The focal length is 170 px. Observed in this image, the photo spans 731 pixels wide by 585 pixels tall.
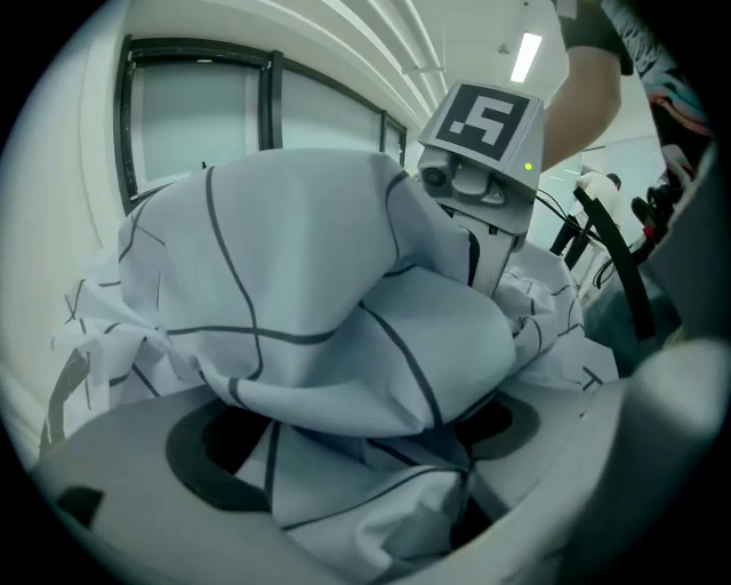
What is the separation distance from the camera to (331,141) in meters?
1.27

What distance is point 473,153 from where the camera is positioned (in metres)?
0.08

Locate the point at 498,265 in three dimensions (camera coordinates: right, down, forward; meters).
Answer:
(0.096, -0.016, 0.103)

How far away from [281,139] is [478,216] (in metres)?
1.33

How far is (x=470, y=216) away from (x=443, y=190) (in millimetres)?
29

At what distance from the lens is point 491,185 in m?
0.10

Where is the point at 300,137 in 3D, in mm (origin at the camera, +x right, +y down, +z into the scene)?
(-464, -1135, 1007)

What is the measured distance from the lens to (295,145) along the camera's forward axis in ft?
3.28

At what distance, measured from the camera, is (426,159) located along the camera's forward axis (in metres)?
0.10

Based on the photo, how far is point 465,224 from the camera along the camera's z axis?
0.12 meters

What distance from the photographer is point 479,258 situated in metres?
0.11

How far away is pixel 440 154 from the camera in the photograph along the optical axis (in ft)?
0.32

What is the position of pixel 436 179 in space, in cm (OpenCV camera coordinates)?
(5.5, -8.1, 11.1)

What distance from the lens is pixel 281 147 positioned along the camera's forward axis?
0.88 metres
